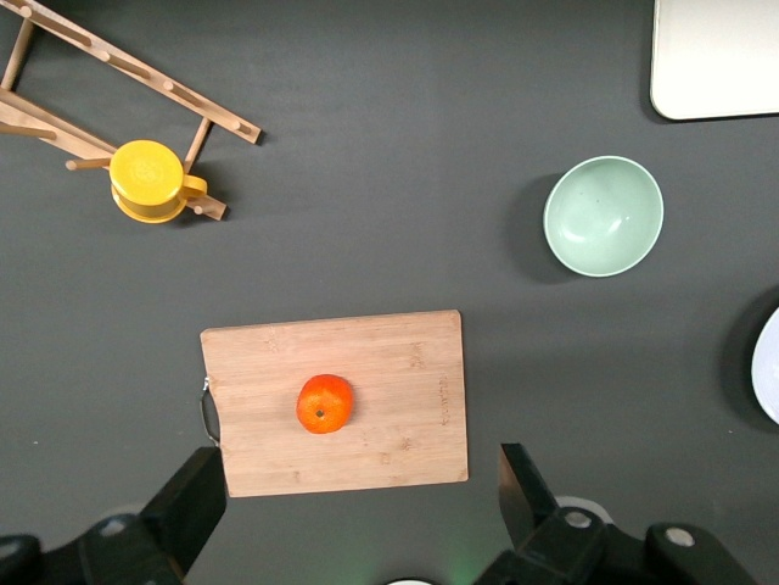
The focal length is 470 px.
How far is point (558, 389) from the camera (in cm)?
62.6
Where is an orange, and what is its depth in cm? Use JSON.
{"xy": [325, 404], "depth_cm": 56.1}
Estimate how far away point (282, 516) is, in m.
0.666
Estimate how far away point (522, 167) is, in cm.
56.7
